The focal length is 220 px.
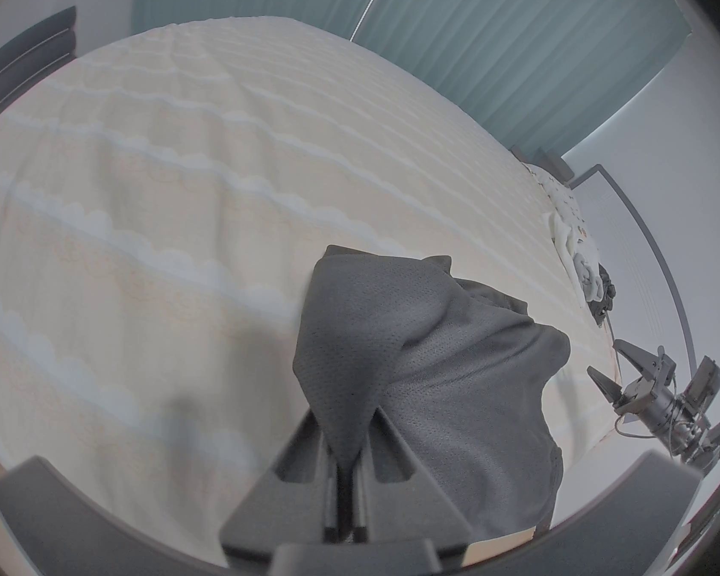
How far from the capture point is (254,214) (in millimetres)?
130

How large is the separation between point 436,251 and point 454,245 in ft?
0.13

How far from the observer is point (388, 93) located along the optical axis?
388mm

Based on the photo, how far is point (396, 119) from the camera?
0.32 metres

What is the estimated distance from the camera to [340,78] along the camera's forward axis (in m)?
0.31

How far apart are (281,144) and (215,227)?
0.352 ft

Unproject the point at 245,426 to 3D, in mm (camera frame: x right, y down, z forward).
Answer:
(-52, 64, 85)

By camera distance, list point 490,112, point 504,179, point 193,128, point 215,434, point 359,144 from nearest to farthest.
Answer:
point 215,434, point 193,128, point 359,144, point 504,179, point 490,112

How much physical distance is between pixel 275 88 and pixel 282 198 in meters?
0.20

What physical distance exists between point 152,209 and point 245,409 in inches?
4.98

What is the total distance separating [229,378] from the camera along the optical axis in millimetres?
90

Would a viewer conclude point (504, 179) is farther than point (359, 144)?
Yes

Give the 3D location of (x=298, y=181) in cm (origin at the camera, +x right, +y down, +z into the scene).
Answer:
(-4.7, -8.4, 15.9)

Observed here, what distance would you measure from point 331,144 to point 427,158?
6.80 inches

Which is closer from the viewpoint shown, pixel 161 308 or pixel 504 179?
pixel 161 308

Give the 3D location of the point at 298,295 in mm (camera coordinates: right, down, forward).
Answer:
(-35, 5, 124)

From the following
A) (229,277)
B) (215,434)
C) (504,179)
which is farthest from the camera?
(504,179)

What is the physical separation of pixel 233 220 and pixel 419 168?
247 mm

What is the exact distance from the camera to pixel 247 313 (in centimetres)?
10.6

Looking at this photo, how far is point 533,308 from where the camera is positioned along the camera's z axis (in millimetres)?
289

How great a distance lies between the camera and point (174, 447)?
0.07 metres

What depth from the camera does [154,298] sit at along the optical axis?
0.274ft

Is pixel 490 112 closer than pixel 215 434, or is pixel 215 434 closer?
pixel 215 434
